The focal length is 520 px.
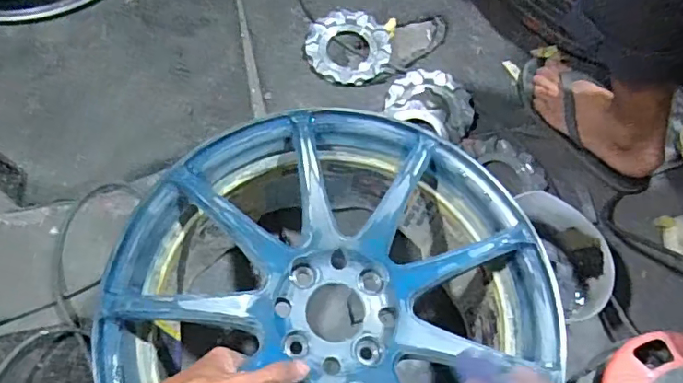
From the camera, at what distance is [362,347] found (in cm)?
52.1

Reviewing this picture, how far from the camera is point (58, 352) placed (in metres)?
0.65

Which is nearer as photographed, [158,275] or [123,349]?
[123,349]

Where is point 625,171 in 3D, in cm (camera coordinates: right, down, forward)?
(41.6, -2.9, 76.7)

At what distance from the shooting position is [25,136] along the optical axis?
76.0cm

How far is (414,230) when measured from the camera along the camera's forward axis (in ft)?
2.29

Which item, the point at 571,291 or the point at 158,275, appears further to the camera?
the point at 571,291

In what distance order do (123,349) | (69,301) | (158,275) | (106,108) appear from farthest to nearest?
(106,108) → (69,301) → (158,275) → (123,349)

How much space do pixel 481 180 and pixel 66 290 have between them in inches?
21.05

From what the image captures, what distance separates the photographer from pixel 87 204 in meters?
0.73

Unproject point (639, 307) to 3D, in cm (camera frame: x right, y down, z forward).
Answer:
(41.7, 16.3, 73.5)

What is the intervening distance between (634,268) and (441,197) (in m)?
0.33

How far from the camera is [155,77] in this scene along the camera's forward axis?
814 millimetres

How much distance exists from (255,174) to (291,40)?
35.1cm

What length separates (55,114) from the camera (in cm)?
78.0

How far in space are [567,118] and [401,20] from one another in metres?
0.32

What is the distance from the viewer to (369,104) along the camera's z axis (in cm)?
81.8

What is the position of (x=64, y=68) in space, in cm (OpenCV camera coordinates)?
(-43.0, -19.1, 81.2)

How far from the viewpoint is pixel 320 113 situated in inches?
23.03

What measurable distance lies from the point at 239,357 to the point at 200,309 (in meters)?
0.06

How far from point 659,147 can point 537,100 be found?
185mm

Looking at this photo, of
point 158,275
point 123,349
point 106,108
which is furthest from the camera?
point 106,108

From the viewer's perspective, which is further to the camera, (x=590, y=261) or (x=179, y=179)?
(x=590, y=261)
